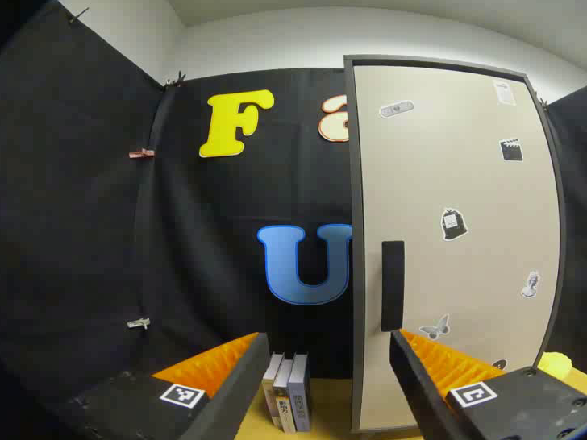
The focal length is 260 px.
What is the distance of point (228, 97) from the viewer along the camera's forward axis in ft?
2.962

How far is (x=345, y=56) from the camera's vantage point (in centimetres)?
39.6

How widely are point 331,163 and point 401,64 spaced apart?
493 millimetres

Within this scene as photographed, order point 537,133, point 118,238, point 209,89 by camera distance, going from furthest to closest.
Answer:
point 209,89
point 118,238
point 537,133

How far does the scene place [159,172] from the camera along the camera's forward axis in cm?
89.9

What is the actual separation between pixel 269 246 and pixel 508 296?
0.699 metres

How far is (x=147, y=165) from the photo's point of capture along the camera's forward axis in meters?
0.895

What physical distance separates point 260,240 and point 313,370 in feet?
1.909

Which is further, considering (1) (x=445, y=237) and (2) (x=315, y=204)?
(2) (x=315, y=204)

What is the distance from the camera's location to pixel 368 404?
321 mm

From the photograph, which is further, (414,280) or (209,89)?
(209,89)

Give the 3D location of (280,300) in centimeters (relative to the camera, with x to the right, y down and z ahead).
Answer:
(-5.1, 31.2, 83.9)

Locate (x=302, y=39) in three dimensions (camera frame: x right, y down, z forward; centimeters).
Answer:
(0.7, -95.2, 92.3)

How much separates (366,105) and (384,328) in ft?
1.284

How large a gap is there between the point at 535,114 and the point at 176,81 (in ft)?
4.286

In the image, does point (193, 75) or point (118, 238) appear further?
point (193, 75)

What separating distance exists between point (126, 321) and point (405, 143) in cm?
103.4

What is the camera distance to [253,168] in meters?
0.875

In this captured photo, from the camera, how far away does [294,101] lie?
0.883m

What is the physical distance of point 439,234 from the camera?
1.067ft

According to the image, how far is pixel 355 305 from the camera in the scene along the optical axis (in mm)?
357

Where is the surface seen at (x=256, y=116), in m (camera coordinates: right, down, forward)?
(-0.150, -0.435, 0.887)

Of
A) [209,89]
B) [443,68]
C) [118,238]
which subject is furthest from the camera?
[209,89]
